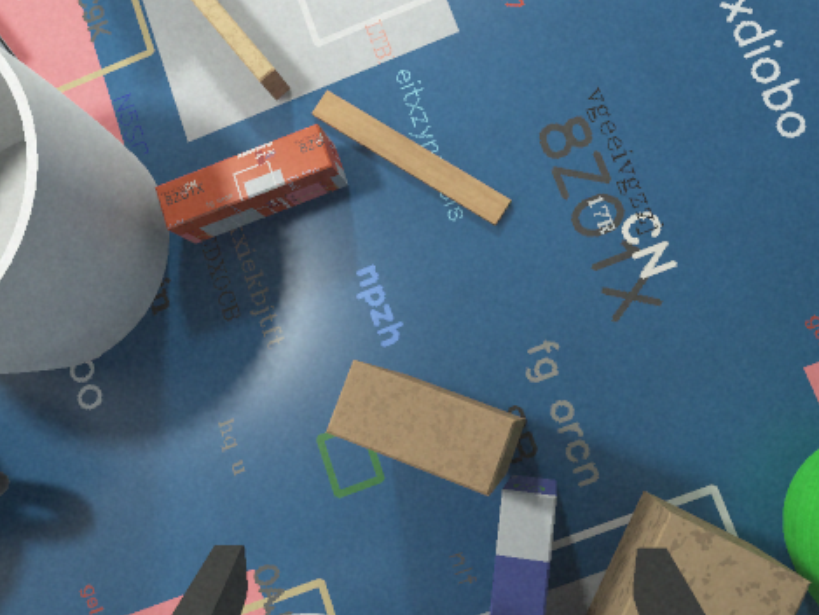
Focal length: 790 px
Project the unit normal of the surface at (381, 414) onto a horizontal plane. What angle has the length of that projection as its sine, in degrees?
0
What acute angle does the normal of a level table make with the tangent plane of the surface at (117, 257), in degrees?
4
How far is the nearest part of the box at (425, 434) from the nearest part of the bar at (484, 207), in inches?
2.7
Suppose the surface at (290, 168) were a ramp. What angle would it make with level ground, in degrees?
1
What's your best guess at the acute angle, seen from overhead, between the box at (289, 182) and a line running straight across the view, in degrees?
19
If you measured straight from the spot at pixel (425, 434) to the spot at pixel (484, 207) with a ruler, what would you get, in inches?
4.9
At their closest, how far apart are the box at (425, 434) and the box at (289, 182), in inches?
3.3
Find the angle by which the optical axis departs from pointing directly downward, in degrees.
13
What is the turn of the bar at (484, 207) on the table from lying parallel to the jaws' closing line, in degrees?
33
